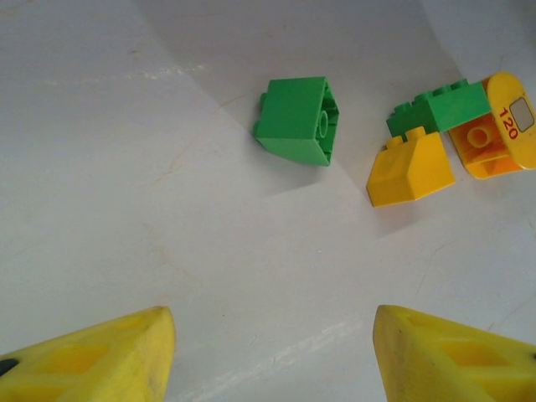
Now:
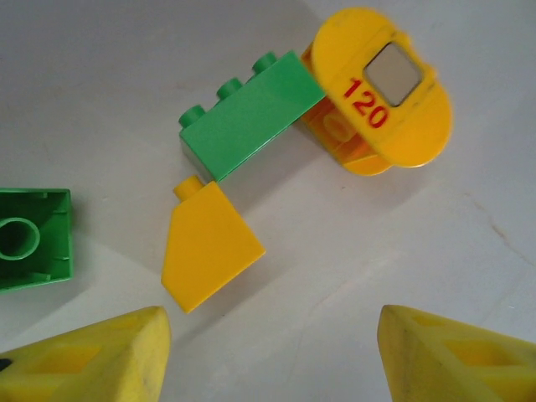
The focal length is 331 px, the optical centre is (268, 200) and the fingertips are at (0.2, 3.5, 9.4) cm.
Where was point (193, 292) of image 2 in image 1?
[420, 187]
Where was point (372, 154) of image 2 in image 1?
[500, 155]
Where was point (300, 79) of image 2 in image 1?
[480, 97]
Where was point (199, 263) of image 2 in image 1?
[425, 173]
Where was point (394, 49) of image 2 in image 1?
[523, 101]
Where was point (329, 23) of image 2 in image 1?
[498, 75]
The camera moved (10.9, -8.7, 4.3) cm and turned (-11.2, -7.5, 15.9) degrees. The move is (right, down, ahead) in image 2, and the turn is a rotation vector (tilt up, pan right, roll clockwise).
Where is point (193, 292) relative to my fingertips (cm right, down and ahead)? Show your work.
Same point in image 1: (420, 187)
Lens distortion: small
With the camera's turn undone = (420, 187) rotated by (11.2, 7.5, -15.9) degrees = (463, 65)
Shift in x = 463 - 193 = 270 px
Pixels from centre = 463 - 268 = 195 px
Depth = (focal length * move right - pixels from centre * move ahead) / shift = (331 * 10.9 - 195 * 4.3) / 270 = (3607.9 - 838.5) / 270 = 2769.4 / 270 = 10.3 cm
Right of the camera = (x - centre x) * depth / focal length = (193 - 268) * 10.3 / 331 = -2.3 cm
Down from the camera = (y - centre y) * depth / focal length = (292 - 200) * 10.3 / 331 = 2.9 cm
From the fingertips = (right, down, depth) - fingertips = (-2.3, 2.9, 10.3) - (0.2, 3.5, 9.4) = (-2.5, -0.6, 0.9) cm
Is that point where the fingertips would close? maybe
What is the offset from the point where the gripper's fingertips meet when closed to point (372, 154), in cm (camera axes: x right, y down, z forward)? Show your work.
Same point in image 1: (500, 155)
Lens distortion: small
With the camera's turn undone = (500, 155) rotated by (11.2, 7.5, -15.9) degrees = (556, -4)
Shift in x = 556 - 372 = 184 px
Pixels from centre = 556 - 268 = 288 px
Depth = (focal length * move right - pixels from centre * move ahead) / shift = (331 * 10.9 - 288 * 4.3) / 184 = (3607.9 - 1238.4) / 184 = 2369.5 / 184 = 12.9 cm
Right of the camera = (x - centre x) * depth / focal length = (372 - 268) * 12.9 / 331 = 4.1 cm
Down from the camera = (y - centre y) * depth / focal length = (154 - 200) * 12.9 / 331 = -1.8 cm
From the fingertips = (right, down, depth) - fingertips = (4.1, -1.8, 12.9) - (0.2, 3.5, 9.4) = (3.9, -5.3, 3.5) cm
Is that point where the fingertips would close? no
